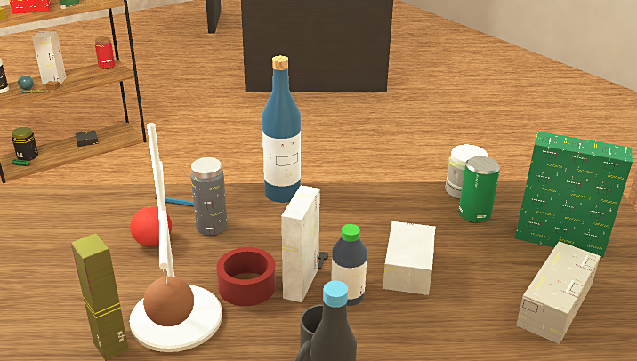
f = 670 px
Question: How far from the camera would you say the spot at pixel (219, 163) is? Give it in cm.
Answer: 124.7 cm.

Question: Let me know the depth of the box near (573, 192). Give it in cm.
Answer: 121.2 cm.

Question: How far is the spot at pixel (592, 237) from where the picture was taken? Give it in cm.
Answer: 124.4 cm.

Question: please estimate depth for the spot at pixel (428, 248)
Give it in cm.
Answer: 118.2 cm.

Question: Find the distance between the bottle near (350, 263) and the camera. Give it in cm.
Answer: 109.0 cm.

